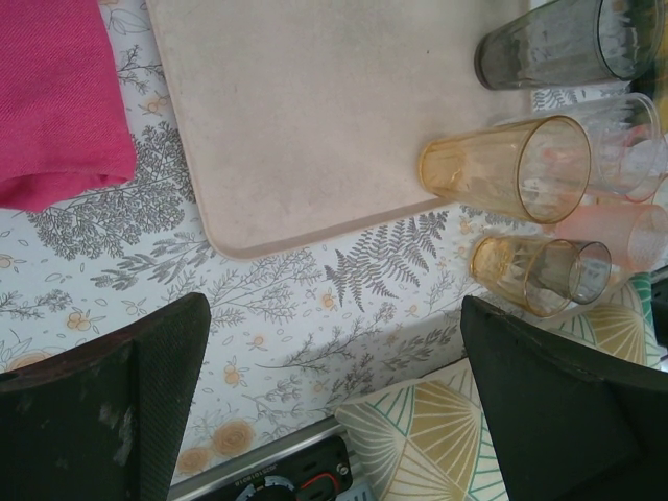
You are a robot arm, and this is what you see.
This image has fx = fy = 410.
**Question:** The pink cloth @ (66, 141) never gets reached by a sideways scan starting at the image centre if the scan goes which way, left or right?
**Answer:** Right.

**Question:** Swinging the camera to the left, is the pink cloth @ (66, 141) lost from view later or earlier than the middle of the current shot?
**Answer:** Later.

